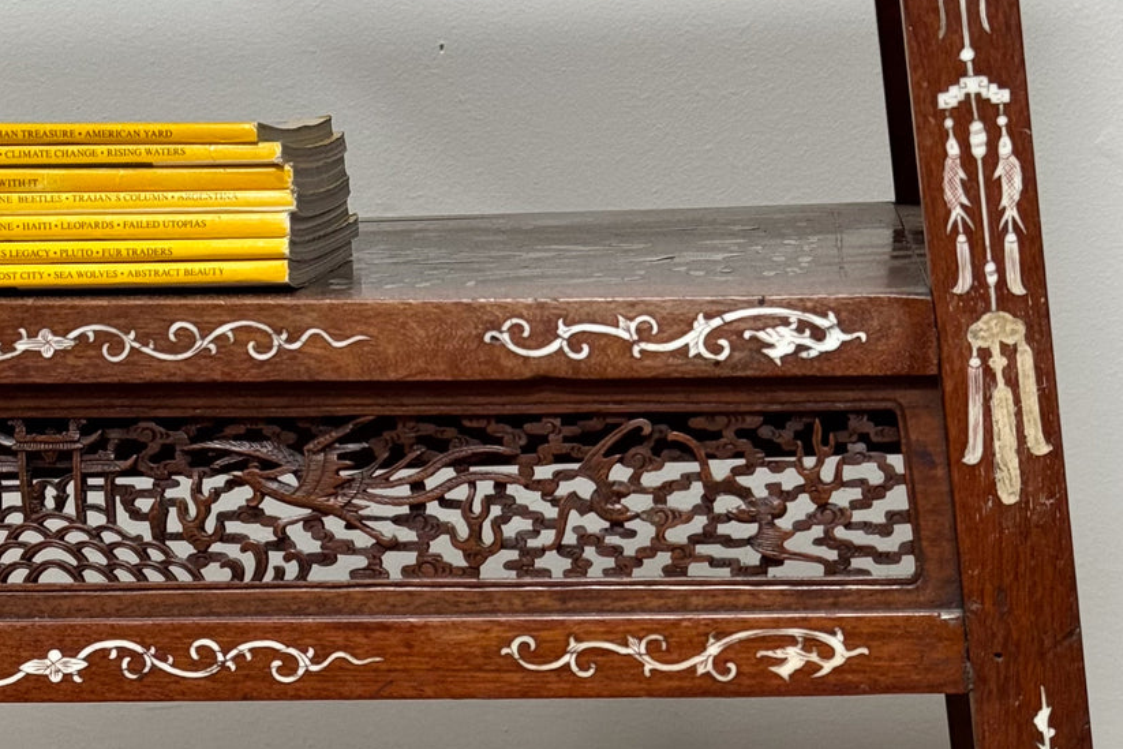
From the camera's point of view, is the carved bird motif @ (343, 478) more than 150 centimetres away? nope
the camera and the inlaid tassel ornament @ (1003, 401) more than 200 centimetres apart? nope
Compute the depth of pixel (984, 59) in camera coordinates. Use centimetres. 104.0 centimetres
How far does pixel (396, 624) lie from the point of view of this shot in centimetres? 110.8 centimetres
What distance separates pixel (366, 618) from the camera in centimetres? 110.9 centimetres
At what distance from the camera does pixel (217, 460) appear in centimetres? 113.3 centimetres
